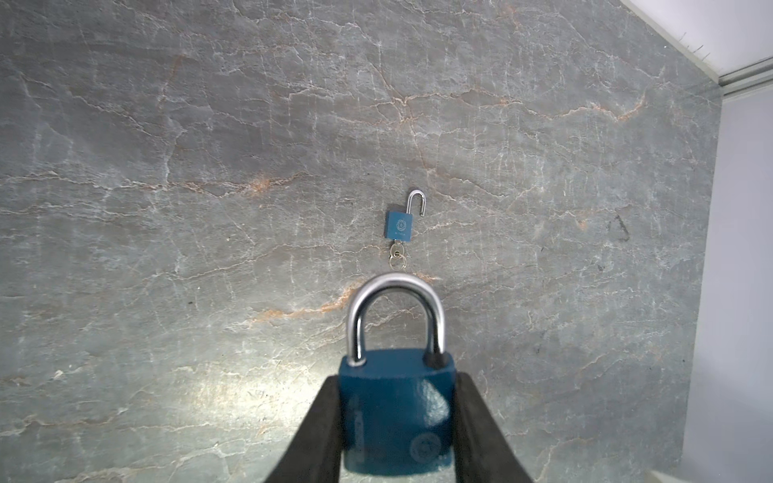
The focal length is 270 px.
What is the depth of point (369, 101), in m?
0.254
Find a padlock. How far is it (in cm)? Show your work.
Pixel: (395, 388)
Opposite edges: (339, 374), (455, 374)
Span in pixels = 455 − 339 = 116 px
Real span ≈ 3.5 cm
Depth = focal length × real span / span in pixels = 270 × 3.5 / 116 = 8.1 cm
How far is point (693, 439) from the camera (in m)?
0.438
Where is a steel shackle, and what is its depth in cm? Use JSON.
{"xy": [390, 282], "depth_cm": 8.3}
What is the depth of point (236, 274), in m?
0.216
